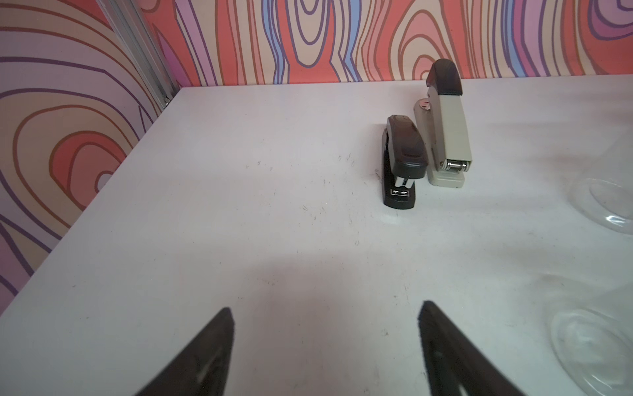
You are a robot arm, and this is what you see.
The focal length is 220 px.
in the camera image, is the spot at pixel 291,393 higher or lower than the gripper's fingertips Lower.
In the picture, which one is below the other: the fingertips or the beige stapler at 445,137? The fingertips.
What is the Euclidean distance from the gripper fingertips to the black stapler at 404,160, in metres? 0.138 m.
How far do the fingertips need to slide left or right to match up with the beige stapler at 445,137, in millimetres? Right by 125 mm.
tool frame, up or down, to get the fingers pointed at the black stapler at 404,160 Up.
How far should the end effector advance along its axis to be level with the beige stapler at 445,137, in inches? 6.1 in.
